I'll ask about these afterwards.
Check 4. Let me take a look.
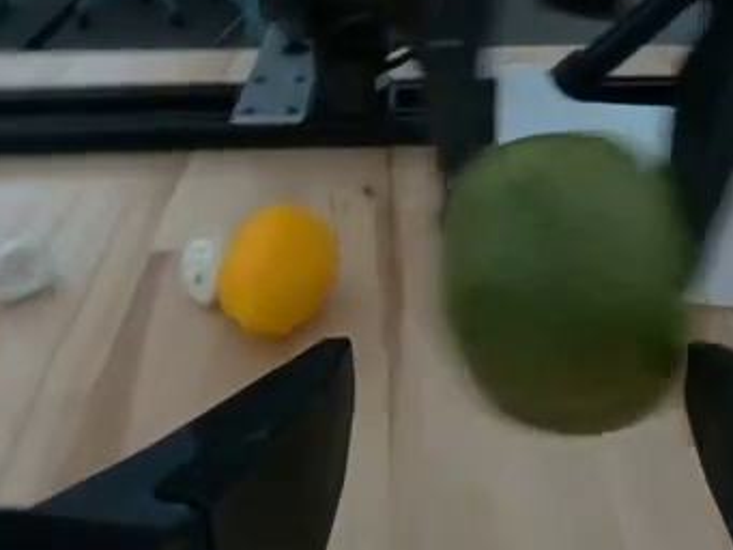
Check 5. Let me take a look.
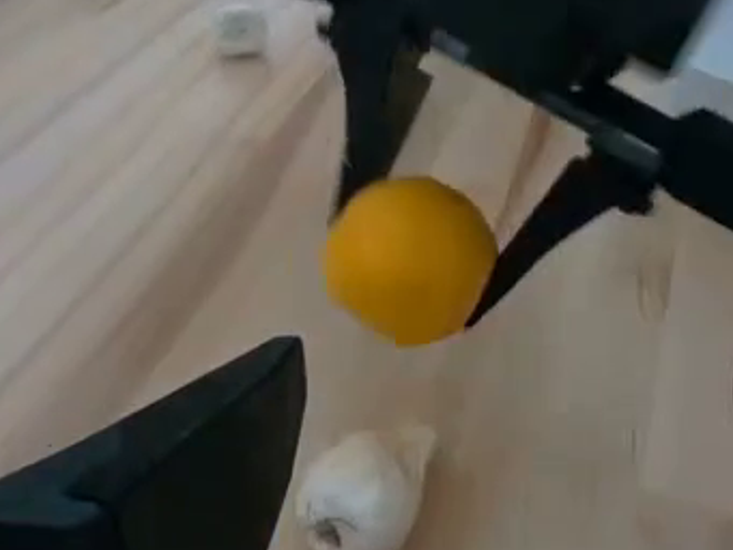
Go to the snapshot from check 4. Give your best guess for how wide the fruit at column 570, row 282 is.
3.6 cm
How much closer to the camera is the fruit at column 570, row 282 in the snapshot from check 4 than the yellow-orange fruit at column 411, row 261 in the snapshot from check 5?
10.3 cm
